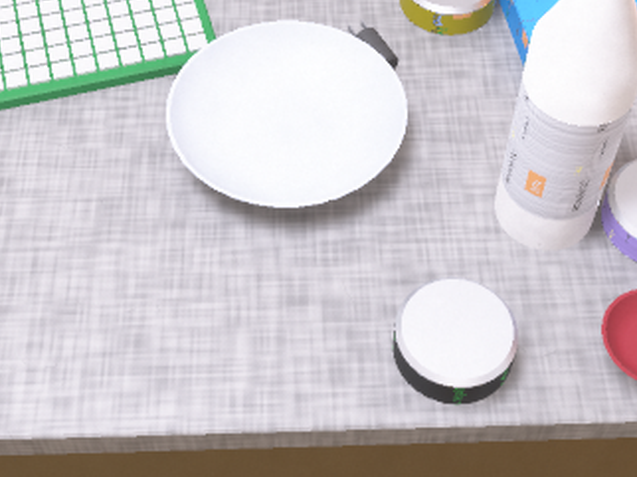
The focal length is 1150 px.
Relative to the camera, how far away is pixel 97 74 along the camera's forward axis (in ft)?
3.107

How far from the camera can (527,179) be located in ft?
2.675

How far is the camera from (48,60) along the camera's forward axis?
3.133 ft

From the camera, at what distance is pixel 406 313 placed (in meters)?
0.801

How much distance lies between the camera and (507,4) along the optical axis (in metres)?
0.994
